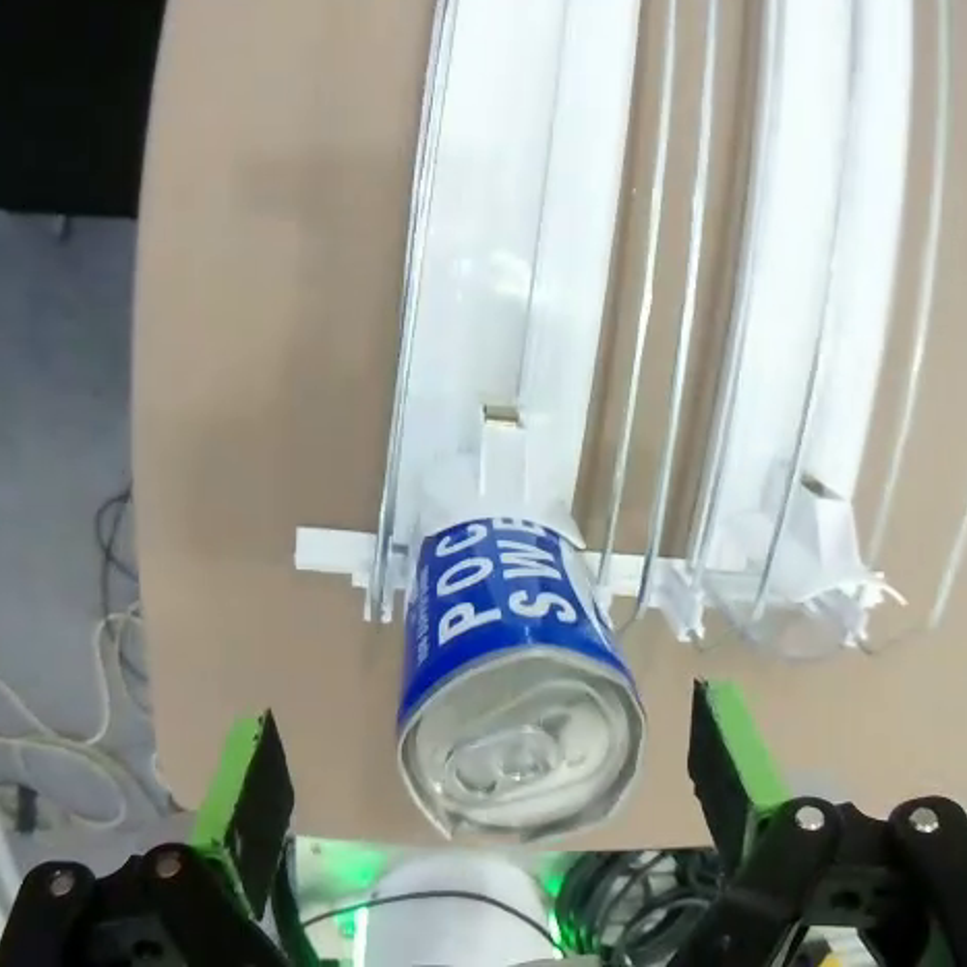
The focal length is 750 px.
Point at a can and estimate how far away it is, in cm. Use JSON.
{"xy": [520, 707], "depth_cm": 14.3}
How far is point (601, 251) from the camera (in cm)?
24.5
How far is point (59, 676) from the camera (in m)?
1.299
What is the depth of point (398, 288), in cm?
25.4
